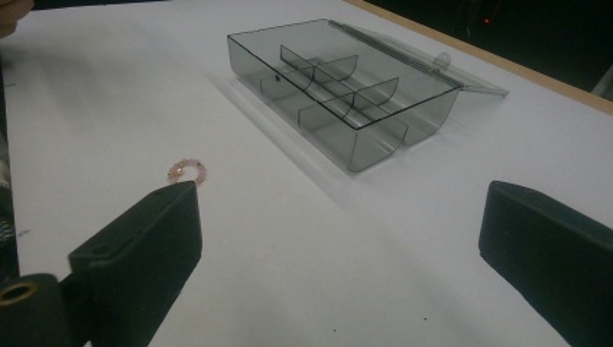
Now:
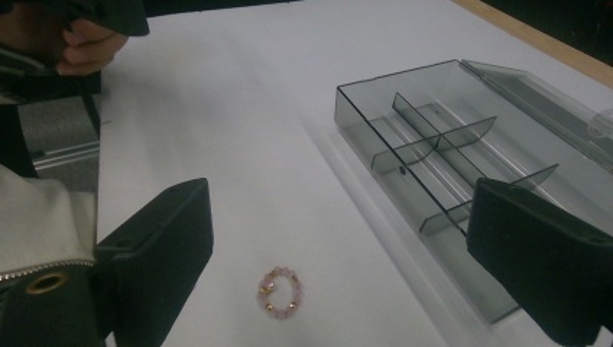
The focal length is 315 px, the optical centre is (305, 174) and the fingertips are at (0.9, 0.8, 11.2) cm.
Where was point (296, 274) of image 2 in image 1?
[201, 162]
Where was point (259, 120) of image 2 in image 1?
[166, 75]
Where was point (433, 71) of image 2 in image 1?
[308, 28]
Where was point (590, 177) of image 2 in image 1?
[416, 81]
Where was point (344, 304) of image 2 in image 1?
[242, 176]
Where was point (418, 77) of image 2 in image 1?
[297, 33]
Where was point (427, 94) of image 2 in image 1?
[308, 50]
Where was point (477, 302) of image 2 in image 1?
[344, 163]
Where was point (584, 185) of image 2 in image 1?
[415, 89]
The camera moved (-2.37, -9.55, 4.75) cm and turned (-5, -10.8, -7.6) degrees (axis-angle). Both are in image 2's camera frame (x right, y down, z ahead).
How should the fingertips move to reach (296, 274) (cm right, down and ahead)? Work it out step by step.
Match in image 1: (201, 162)
Lens distortion: small
Corrected for the turn = (201, 162) rotated by (5, 10.8, 7.6) degrees = (267, 126)
Shift in y = 126 - 274 = -148 px
Pixels from centre = 126 - 174 = -48 px
Depth = (focal length × move down - pixels from centre × move ahead) / shift = (315 × (-9.55) - (-48) × 4.75) / (-148) = (-3008.25 - (-228)) / (-148) = -2780.25 / (-148) = 18.8 cm
Right of the camera = (x - centre x) × depth / focal length = (296 - 305) × 18.8 / 315 = -0.5 cm
Down from the camera = (y - centre y) × depth / focal length = (274 - 174) × 18.8 / 315 = 6.0 cm
Offset = (right, down, depth) - fingertips = (-0.5, 6.0, 18.8) - (0.9, 0.8, 11.2) = (-1.4, 5.2, 7.6) cm
Between the fingers? no
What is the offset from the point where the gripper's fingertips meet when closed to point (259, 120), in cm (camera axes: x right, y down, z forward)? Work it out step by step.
Match in image 1: (166, 75)
Lens distortion: small
Corrected for the turn = (166, 75) rotated by (5, 10.8, 7.6) degrees = (244, 37)
Shift in y = 37 - 120 = -83 px
Pixels from centre = 37 - 174 = -137 px
Depth = (focal length × move down - pixels from centre × move ahead) / shift = (315 × (-9.55) - (-137) × 4.75) / (-83) = (-3008.25 - (-650.75)) / (-83) = -2357.5 / (-83) = 28.4 cm
Right of the camera = (x - centre x) × depth / focal length = (259 - 305) × 28.4 / 315 = -4.1 cm
Down from the camera = (y - centre y) × depth / focal length = (120 - 174) × 28.4 / 315 = -4.9 cm
Offset = (right, down, depth) - fingertips = (-4.1, -4.9, 28.4) - (0.9, 0.8, 11.2) = (-5.0, -5.7, 17.2) cm
Between the fingers? no
